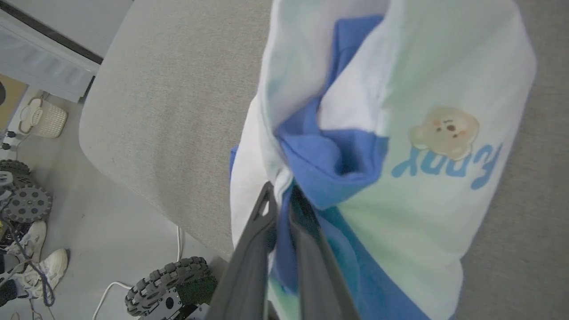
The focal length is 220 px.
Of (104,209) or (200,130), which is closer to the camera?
(200,130)

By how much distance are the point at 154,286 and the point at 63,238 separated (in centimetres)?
98.5

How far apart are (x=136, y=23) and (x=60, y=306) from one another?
1341 mm

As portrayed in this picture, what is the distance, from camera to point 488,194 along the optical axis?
0.456 ft

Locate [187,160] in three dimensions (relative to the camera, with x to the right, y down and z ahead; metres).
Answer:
(-0.120, 0.002, 0.273)

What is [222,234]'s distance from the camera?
0.23 metres

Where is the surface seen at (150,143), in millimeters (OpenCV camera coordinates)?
(-189, -23, 309)

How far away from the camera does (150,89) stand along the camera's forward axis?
0.34 meters

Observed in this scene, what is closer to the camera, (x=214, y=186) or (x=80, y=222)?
(x=214, y=186)

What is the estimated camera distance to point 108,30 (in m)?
1.00

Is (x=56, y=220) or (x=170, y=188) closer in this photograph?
(x=170, y=188)

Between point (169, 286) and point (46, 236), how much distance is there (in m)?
1.22

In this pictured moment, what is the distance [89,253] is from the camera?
3.081ft

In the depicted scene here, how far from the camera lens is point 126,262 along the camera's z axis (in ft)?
2.72

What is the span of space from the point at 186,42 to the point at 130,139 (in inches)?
6.71

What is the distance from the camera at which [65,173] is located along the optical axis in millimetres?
1196

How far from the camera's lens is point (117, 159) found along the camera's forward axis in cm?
34.2

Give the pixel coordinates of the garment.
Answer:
(413, 231)
